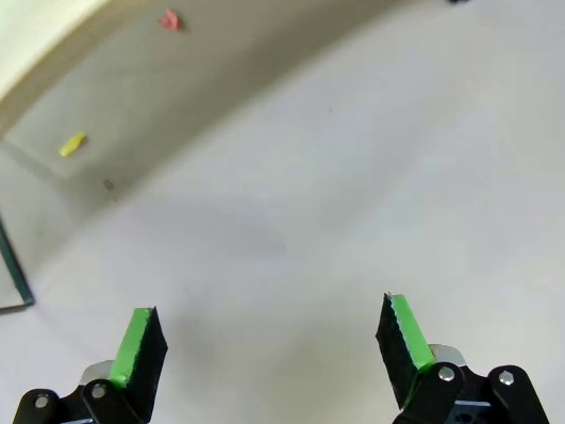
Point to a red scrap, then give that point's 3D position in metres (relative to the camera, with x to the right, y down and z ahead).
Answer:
(172,21), at (-0.081, -0.143, 0.257)

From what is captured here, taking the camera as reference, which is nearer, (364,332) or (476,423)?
(476,423)

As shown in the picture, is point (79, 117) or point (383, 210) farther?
point (79, 117)

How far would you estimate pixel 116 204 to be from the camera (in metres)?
0.25

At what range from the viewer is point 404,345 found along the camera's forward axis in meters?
0.11

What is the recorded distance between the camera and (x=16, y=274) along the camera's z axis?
253 mm

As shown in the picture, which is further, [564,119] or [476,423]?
[564,119]

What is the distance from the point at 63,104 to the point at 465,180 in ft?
0.98

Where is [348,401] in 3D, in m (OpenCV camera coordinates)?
(0.044, 0.123, 0.229)

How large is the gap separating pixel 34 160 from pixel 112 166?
7.6 cm

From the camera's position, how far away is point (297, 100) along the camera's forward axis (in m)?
0.25

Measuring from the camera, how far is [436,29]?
0.796 ft

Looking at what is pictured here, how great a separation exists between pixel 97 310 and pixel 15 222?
103 millimetres

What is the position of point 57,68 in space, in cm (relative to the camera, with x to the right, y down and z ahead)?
(-6.8, -4.4, 9.7)

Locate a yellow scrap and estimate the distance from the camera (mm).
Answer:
(72,144), 256 mm

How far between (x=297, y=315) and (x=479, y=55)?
222 millimetres

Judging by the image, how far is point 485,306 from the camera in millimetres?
227

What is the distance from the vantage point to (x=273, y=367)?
0.23 meters

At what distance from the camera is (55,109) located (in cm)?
26.0
